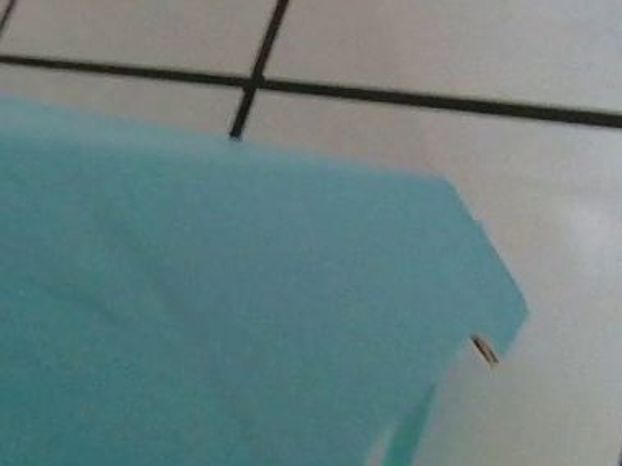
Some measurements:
Input: Along the viewing direction, how far away is the surface at <434, 189>? (Unit: inches)
Output: 5.5 inches
Input: Which one is deeper in the image, the surface at <599, 422> or the surface at <307, 13>?
Output: The surface at <307, 13>
Input: how much deeper in the frame is the surface at <217, 27> than the surface at <586, 397>
(Unit: inches)
Output: 2.3 inches
Input: If I'm looking through this camera, how far away is the surface at <542, 445>? (Unit: inches)
Output: 4.8 inches
Input: Now find how far the surface at <434, 189> is from the surface at <217, 27>. (Unit: inches)
Output: 3.2 inches
Input: I want to know how far the surface at <416, 415> is from the camera. (Unit: inches)
Output: 5.1 inches
Input: In three-dimensional space, how far apart are the surface at <307, 13> and the surface at <599, 422>? (Unit: inches)
Output: 4.7 inches
Input: How distant is the surface at <542, 445> from the surface at <586, 397>? (Unit: inches)
Output: 0.5 inches
